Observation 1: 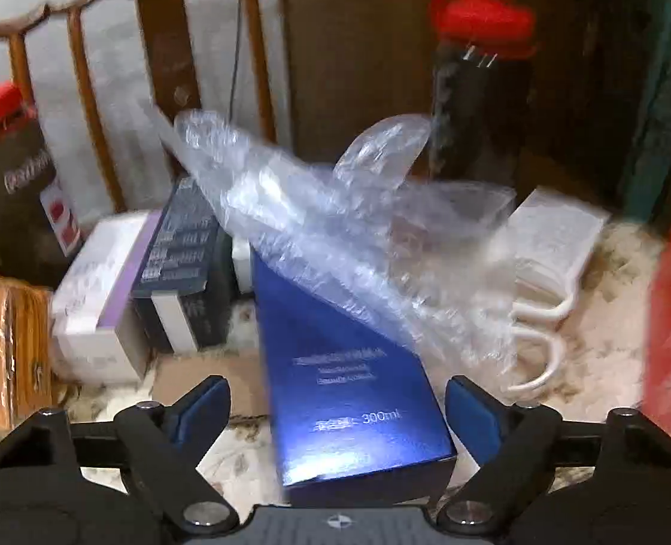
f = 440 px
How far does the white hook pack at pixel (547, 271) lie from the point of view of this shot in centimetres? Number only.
21.6

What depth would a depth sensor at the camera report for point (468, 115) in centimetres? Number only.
26.3

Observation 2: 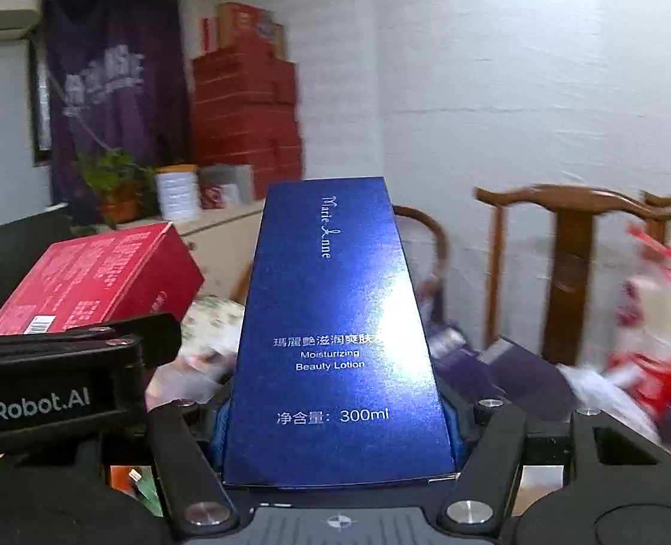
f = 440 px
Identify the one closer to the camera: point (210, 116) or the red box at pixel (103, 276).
red box at pixel (103, 276)

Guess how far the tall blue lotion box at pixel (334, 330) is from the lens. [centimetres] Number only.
12.5

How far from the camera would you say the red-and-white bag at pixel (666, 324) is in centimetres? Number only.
40.1

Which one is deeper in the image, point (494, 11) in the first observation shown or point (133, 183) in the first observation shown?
point (133, 183) in the first observation shown

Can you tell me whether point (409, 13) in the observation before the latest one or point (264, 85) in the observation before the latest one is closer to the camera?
point (409, 13) in the observation before the latest one

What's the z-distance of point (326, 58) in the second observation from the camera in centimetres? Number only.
155.8

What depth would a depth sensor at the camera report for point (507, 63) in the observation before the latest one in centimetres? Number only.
23.2

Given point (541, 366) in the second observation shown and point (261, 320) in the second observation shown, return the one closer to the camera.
point (261, 320) in the second observation shown

